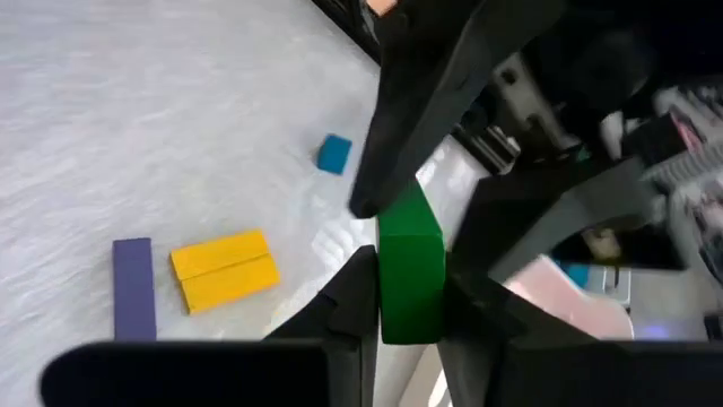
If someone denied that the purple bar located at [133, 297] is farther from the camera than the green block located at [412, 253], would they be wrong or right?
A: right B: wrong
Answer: B
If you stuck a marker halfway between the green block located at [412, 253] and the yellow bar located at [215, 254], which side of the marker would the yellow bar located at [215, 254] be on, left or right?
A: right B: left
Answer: B
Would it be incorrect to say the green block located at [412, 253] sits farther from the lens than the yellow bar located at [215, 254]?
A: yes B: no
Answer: A
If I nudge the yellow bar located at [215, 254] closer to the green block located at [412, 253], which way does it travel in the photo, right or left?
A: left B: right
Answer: B
